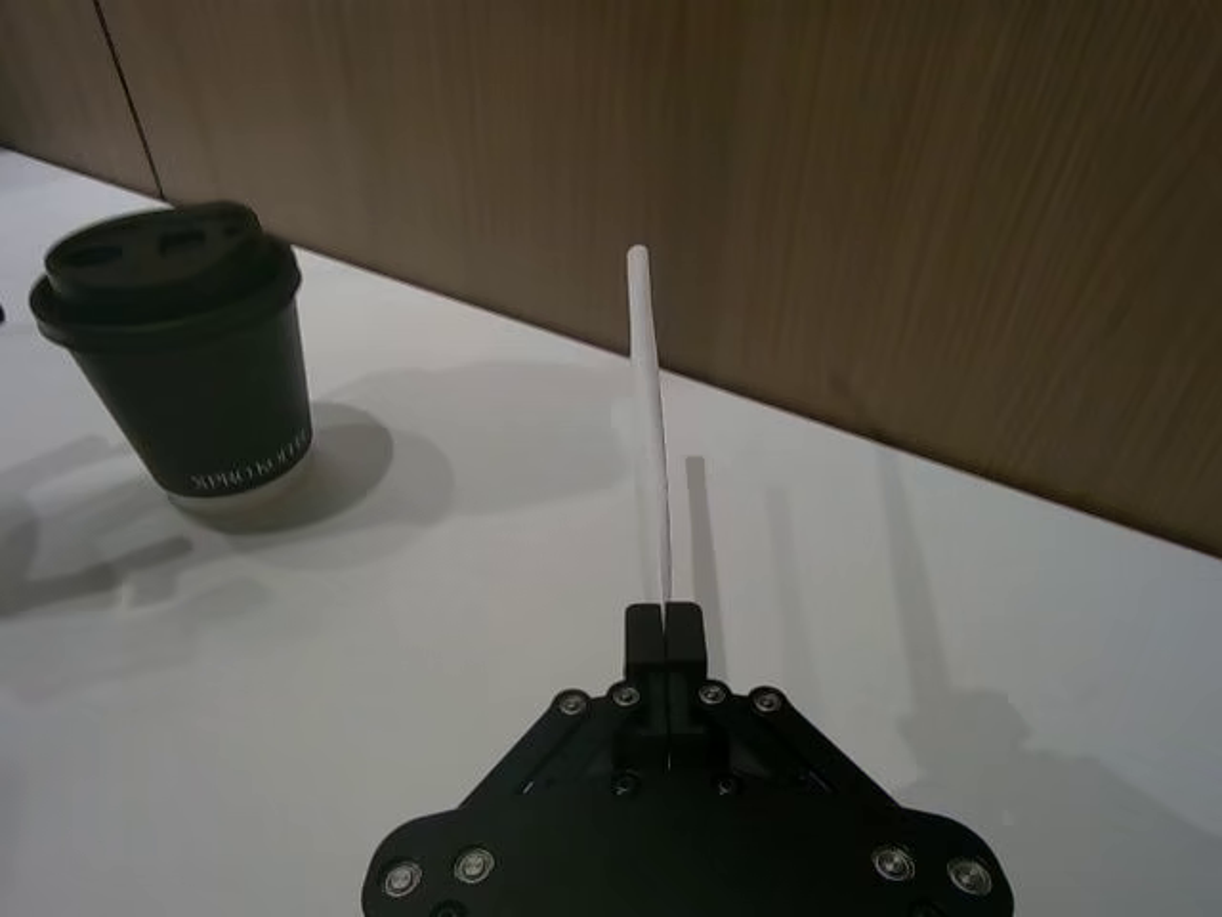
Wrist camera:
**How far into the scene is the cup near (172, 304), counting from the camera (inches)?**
~9.8 in.

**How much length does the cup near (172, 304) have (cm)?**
~11.8 cm.

